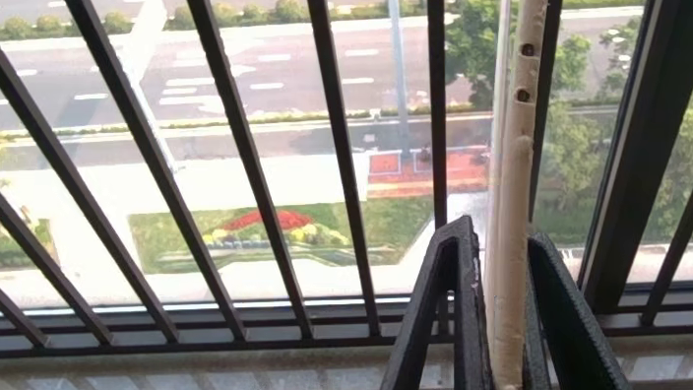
### If I'm looking through this camera, how far away is point (690,193) (meters)? Reply in plain English.
Estimated at 0.940 meters.

### If I'm looking through this camera, how far away is point (113,272) (meters)? Reply in plain English.
Estimated at 1.195 meters.

### If I'm looking through this camera, how far away is point (196,239) (meters)? Reply in plain English.
Estimated at 1.062 meters.

### If I'm looking through this camera, how far away is point (592,60) (meters)? Reply in plain English.
Estimated at 0.807 meters.

### If I'm looking through this camera, how far away is point (156,59) (meters)? Reply in plain English.
Estimated at 0.844 meters.

### If I'm looking through this camera, how far away is point (309,327) (meters)? Reply in plain English.
Estimated at 1.219 meters.

### I want to know how far point (690,193) is from point (309,327). In meters, please. Reply in plain English.
0.706 meters or so.

### Measure the straight-line distance from point (630,301) to point (113,272). In meters, please. Reply in plain English.
They're about 0.963 meters apart.

